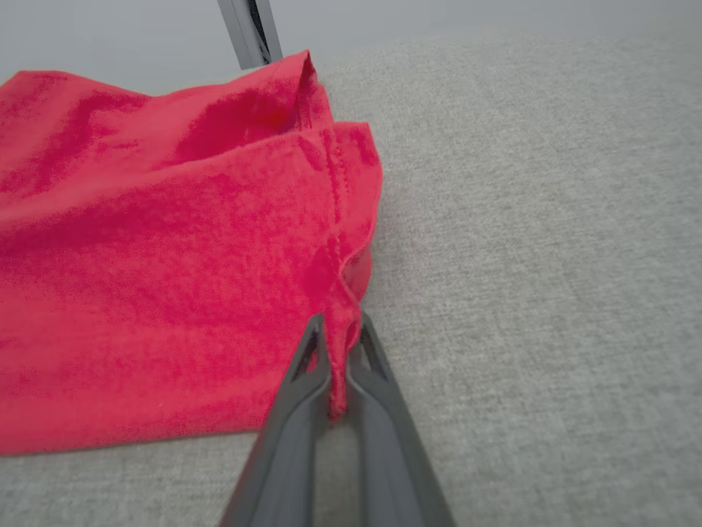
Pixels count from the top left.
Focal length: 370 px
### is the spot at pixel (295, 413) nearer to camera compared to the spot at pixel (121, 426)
Yes.

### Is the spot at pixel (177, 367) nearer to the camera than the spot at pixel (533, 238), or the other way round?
spot at pixel (177, 367)

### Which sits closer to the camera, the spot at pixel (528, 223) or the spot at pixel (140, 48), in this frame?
spot at pixel (528, 223)

